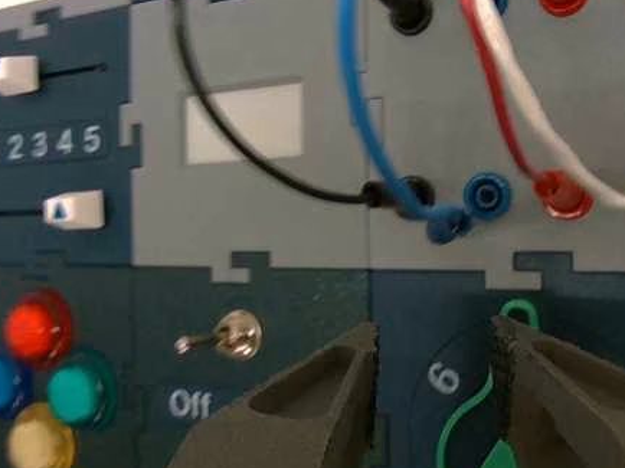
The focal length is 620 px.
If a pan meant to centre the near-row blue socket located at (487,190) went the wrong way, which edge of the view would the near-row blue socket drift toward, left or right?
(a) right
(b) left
a
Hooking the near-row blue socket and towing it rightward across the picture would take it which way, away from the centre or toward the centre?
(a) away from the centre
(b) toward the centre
a
